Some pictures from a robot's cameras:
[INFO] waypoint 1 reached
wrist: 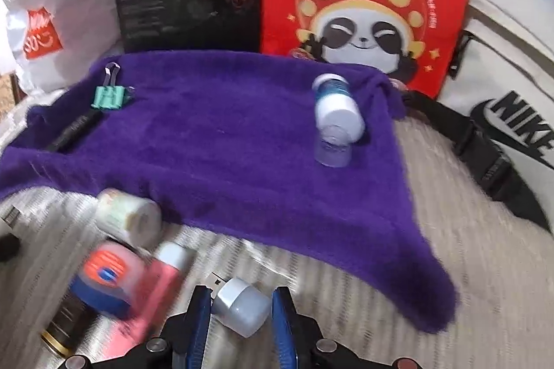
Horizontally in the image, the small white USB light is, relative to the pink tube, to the right.
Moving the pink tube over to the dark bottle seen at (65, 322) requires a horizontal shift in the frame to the left.
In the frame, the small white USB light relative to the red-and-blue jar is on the right.
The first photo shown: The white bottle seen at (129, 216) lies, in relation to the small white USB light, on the left side of it in the image.
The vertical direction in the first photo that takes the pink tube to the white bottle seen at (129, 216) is up.
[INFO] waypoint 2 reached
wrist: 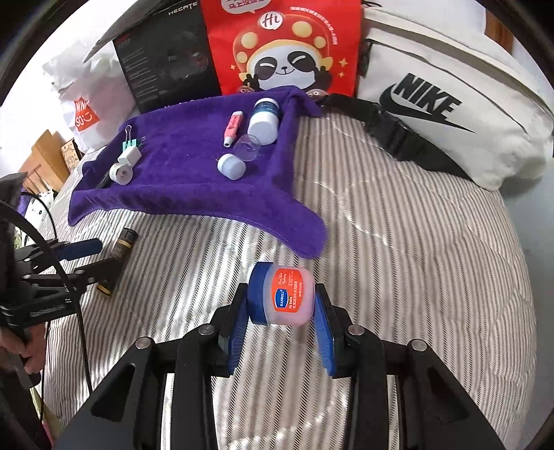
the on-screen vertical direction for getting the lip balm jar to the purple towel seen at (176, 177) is up
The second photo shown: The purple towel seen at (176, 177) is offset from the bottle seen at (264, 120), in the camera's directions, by 109 mm left, 58 mm down and 15 mm forward.
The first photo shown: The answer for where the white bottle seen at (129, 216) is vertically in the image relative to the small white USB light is up.
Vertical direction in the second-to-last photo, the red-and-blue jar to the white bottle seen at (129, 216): up.
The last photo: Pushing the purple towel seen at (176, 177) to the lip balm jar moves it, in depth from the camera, closer
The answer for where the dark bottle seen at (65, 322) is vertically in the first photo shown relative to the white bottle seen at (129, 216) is down.
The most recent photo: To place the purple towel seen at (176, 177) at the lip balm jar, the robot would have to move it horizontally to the right in the image.
